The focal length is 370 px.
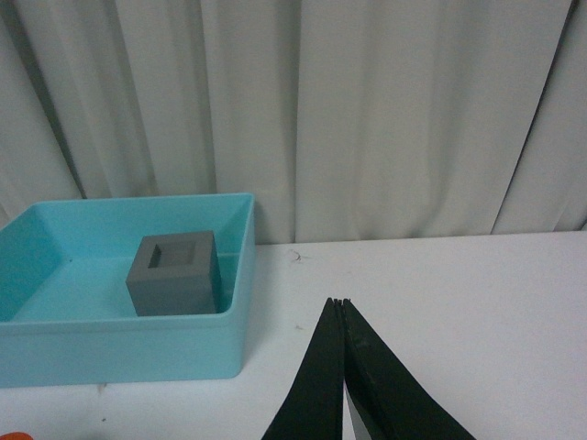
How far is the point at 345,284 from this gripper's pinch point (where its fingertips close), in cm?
40.9

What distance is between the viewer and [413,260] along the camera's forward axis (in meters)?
0.539

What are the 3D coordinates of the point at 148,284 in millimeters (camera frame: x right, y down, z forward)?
(-158, 65, 393)

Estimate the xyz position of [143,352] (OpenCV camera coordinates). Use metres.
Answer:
(-0.144, 0.122, 0.346)

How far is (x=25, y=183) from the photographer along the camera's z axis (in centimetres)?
50.8

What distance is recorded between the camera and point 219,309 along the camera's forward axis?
0.462 metres

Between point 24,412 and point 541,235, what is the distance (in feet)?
2.367

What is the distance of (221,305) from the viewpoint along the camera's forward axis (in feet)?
1.539

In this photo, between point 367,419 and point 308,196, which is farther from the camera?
point 308,196

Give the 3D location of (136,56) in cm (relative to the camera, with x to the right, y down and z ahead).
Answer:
(-18.1, -19.2, 41.4)

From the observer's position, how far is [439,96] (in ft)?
1.527

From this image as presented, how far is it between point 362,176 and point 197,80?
253 millimetres

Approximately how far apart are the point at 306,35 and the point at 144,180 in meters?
0.296

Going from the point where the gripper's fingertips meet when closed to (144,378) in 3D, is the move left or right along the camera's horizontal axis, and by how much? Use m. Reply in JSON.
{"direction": "left", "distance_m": 0.163}

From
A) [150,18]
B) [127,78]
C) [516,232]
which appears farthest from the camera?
[516,232]

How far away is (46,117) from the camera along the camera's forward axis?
475 millimetres

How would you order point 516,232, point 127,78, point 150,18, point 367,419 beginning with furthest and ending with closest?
point 516,232
point 127,78
point 150,18
point 367,419

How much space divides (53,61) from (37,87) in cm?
5.0

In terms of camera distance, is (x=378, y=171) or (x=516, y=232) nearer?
(x=378, y=171)

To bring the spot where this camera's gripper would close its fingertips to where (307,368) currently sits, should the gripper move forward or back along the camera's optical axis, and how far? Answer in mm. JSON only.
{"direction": "back", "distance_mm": 28}

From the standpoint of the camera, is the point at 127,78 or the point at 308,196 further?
the point at 308,196

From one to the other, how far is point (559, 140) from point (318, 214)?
337mm

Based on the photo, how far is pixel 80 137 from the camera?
1.609 ft

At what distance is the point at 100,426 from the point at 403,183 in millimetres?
465

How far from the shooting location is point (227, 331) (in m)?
0.333

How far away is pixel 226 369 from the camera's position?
36.9 centimetres

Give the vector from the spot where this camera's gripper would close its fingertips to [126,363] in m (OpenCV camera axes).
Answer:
(-0.174, 0.115, 0.257)
